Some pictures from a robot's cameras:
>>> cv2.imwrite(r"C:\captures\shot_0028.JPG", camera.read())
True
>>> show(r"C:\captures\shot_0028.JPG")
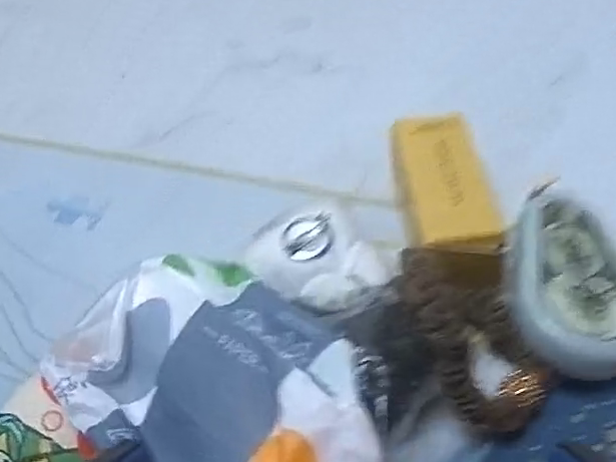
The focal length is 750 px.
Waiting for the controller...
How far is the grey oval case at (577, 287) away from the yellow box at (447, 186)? about 2.5 in
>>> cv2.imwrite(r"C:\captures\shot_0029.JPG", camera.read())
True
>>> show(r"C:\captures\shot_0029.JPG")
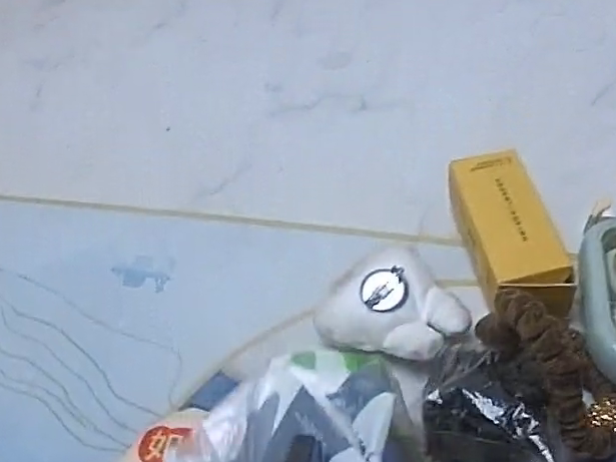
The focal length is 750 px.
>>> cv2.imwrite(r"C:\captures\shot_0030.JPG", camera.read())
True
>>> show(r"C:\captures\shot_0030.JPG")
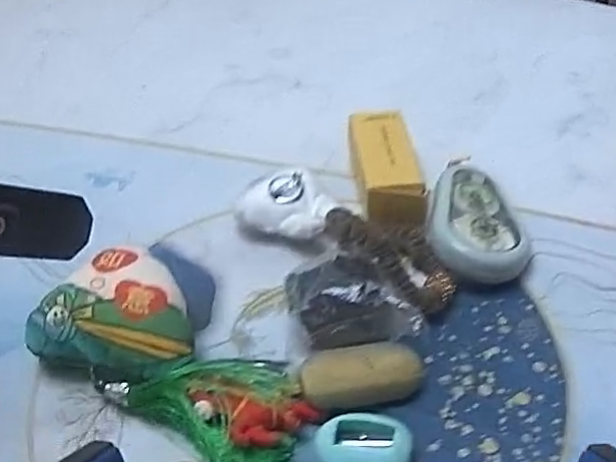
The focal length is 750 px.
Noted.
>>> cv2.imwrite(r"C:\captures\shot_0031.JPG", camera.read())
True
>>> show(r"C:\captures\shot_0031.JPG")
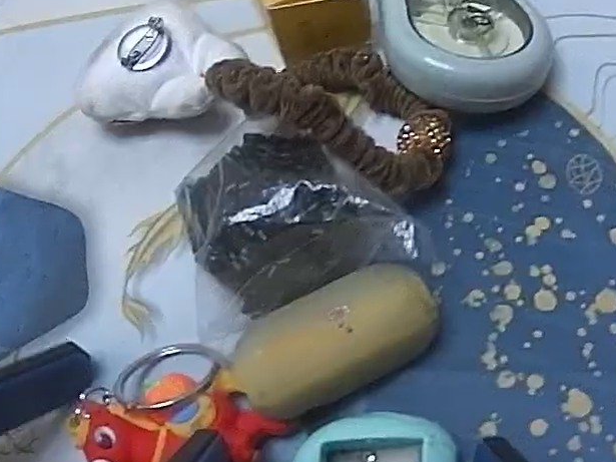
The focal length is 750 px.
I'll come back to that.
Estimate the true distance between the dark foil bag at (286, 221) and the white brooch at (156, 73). about 3.3 in
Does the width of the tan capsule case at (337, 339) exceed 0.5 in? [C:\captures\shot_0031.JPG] yes
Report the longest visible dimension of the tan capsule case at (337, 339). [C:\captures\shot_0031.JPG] about 2.2 in
